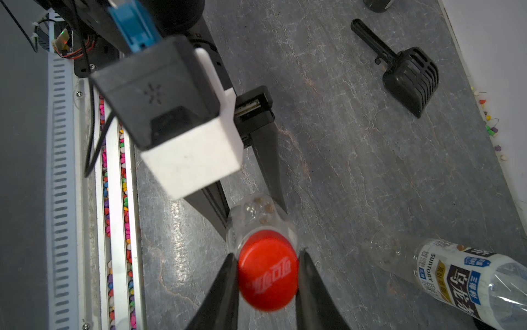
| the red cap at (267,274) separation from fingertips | 1 centimeter |
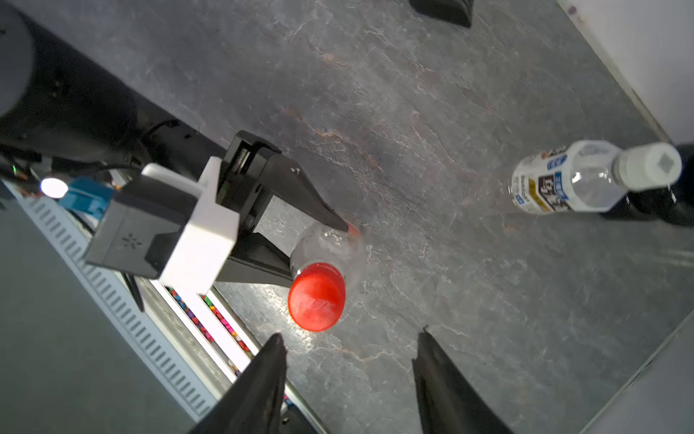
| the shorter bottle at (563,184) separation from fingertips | 24 centimeters |
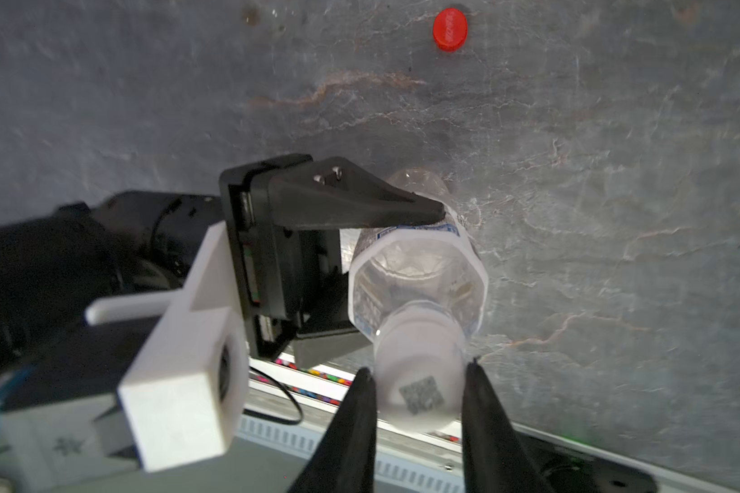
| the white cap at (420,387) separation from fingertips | 1 centimeter |
